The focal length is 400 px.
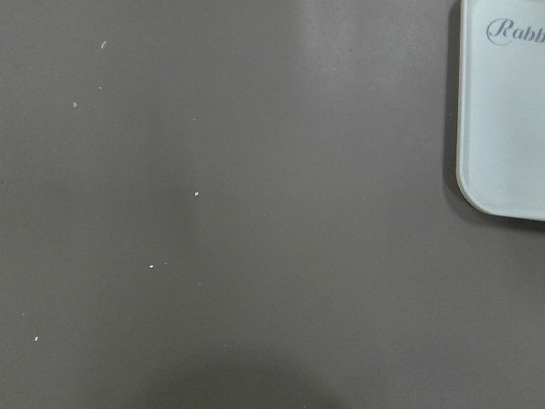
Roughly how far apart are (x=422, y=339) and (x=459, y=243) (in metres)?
0.084

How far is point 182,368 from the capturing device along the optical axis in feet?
0.948

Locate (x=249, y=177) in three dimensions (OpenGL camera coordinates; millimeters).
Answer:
(-18, 23, -314)

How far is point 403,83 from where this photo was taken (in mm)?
340

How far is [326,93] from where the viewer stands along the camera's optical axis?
13.04 inches

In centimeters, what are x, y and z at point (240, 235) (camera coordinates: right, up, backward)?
(-2.5, -2.2, -30.7)

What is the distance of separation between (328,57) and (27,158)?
0.252m

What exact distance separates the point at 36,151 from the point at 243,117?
0.160 metres

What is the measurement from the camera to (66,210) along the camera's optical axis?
0.296 metres

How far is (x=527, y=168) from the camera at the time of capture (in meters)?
0.340

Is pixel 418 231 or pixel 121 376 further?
pixel 418 231

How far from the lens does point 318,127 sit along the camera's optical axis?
32.6 centimetres

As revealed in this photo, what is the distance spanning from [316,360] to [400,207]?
0.454 ft

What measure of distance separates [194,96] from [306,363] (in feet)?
0.740

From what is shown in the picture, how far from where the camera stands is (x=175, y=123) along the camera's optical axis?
1.030 feet

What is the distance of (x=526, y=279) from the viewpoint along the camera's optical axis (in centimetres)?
32.7

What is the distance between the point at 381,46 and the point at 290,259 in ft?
0.655

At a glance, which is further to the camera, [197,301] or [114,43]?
[114,43]

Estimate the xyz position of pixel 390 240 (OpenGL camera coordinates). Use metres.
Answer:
(0.095, -0.027, -0.319)

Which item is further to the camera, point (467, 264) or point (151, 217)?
point (467, 264)

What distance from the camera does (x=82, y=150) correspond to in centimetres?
30.3
